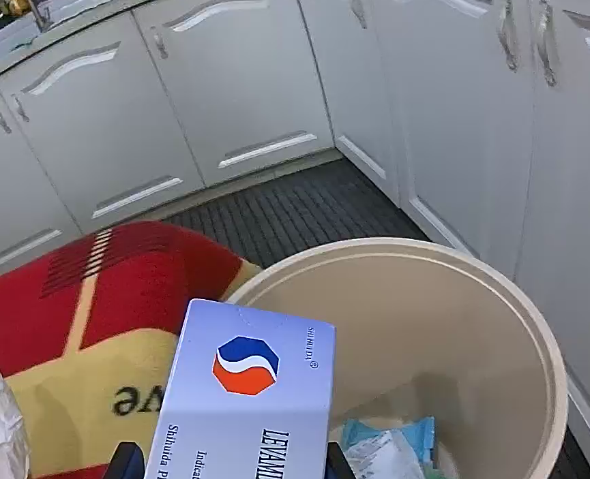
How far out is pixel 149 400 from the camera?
0.189 metres

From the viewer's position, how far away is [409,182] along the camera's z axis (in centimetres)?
99.1

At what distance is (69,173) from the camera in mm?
1226

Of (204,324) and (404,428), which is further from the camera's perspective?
(404,428)

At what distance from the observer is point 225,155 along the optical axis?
1379 millimetres

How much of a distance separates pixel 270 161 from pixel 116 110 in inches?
20.82

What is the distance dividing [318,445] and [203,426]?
1.20 inches

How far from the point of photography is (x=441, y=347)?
38.1 centimetres

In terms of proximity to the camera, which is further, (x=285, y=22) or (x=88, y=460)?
(x=285, y=22)

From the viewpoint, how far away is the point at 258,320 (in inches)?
4.82

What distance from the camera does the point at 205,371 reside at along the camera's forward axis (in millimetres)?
108

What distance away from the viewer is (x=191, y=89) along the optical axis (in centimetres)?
122.1

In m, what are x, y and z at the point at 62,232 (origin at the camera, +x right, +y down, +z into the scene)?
(-0.800, -0.058, 1.318)

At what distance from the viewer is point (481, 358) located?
0.337 meters

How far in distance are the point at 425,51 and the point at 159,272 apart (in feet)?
2.126

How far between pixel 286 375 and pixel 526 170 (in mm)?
580

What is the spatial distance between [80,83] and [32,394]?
1160mm

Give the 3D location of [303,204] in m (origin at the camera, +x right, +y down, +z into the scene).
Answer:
(0.027, -0.110, 1.307)

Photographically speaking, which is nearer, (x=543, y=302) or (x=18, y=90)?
(x=543, y=302)

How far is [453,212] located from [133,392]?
771mm

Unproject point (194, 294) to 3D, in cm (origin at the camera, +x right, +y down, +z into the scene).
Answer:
(-7.6, 4.1, 31.3)

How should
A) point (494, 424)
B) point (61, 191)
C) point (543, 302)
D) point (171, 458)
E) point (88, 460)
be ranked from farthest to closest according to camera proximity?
point (61, 191) > point (543, 302) > point (494, 424) > point (88, 460) > point (171, 458)

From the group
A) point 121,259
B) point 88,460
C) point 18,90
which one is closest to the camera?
point 88,460
